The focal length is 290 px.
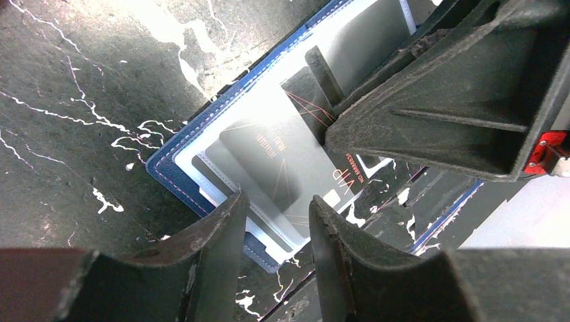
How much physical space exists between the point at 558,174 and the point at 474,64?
0.052 m

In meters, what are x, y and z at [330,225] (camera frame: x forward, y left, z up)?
(0.098, -0.017, -0.021)

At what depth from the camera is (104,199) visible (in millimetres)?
128

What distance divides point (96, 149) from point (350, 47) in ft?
0.419

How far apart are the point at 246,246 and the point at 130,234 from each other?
0.201 ft

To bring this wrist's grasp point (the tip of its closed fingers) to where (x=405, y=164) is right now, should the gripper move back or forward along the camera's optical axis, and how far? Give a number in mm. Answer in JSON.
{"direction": "forward", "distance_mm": 63}

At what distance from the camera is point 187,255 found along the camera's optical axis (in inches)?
2.73

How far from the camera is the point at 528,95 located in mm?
105

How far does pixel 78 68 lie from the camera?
0.356ft

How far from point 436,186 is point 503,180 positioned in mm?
127

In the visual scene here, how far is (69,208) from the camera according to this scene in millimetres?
123

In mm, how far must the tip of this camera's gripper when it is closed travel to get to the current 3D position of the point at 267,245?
37

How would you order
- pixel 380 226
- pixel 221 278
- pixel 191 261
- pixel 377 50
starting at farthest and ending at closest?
1. pixel 380 226
2. pixel 377 50
3. pixel 221 278
4. pixel 191 261

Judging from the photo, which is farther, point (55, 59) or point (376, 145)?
point (376, 145)

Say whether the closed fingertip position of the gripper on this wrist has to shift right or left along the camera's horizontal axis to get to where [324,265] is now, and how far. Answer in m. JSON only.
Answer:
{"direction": "right", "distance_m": 0.017}

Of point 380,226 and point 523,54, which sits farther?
point 380,226

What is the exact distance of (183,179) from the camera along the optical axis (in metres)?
0.138

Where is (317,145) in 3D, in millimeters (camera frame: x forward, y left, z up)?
(157, -20, 10)

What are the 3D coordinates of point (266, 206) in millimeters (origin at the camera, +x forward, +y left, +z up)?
(160, 7, -24)

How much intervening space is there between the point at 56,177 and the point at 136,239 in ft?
0.147

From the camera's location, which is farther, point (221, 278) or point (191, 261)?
point (221, 278)

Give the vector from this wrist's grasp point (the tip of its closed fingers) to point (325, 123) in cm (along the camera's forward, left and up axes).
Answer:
(0.6, -2.7, 3.9)

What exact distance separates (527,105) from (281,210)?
0.118 metres

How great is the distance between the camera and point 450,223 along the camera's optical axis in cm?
26.9

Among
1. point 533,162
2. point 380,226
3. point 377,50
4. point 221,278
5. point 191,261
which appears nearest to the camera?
point 191,261

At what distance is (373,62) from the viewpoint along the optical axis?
0.508 ft

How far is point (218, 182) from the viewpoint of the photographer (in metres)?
0.143
